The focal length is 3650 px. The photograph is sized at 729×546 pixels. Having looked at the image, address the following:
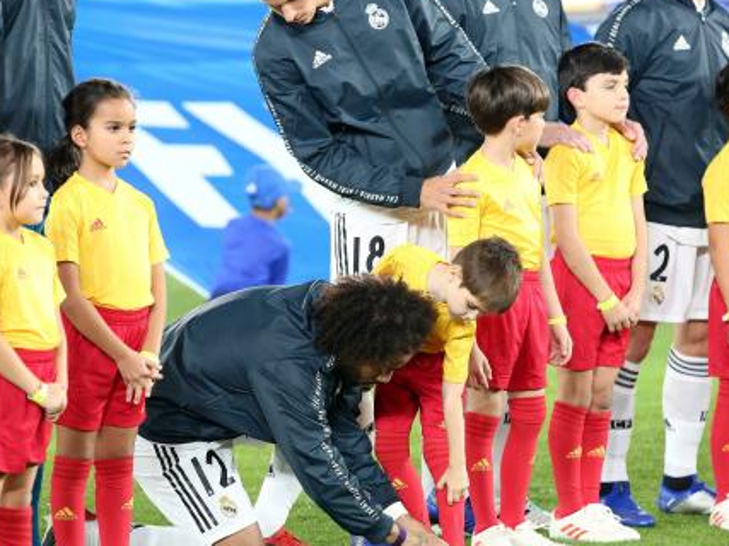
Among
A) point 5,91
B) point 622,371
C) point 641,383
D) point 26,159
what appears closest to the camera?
point 26,159

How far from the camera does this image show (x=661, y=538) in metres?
12.0

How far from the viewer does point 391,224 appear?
1143 cm

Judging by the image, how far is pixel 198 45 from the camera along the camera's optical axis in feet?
71.7

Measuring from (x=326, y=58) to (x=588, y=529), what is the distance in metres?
1.83

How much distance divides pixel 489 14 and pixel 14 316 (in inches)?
144

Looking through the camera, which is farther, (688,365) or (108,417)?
(688,365)

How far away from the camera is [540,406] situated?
11.5 meters

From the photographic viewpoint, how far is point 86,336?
1005 cm

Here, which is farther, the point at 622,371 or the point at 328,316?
the point at 622,371

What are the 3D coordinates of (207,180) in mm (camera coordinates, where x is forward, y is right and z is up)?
(21471, -924, 548)

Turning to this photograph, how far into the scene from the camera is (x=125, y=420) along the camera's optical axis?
402 inches

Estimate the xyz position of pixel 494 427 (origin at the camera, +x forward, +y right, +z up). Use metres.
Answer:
(11.26, 0.40, -0.48)

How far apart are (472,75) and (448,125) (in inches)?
10.5

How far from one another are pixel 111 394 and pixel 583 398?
7.60 ft

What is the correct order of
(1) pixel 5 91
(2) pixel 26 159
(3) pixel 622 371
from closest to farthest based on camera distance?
(2) pixel 26 159
(1) pixel 5 91
(3) pixel 622 371

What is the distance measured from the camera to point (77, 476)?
1011 cm

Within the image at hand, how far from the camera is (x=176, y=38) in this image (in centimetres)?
2182

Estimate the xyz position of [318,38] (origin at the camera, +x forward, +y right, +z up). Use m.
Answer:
(11.24, -0.14, 0.72)

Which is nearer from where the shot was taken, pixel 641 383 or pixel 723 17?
pixel 723 17

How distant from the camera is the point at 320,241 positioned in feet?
71.7

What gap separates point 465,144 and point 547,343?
43.1 inches

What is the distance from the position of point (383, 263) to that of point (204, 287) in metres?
11.0
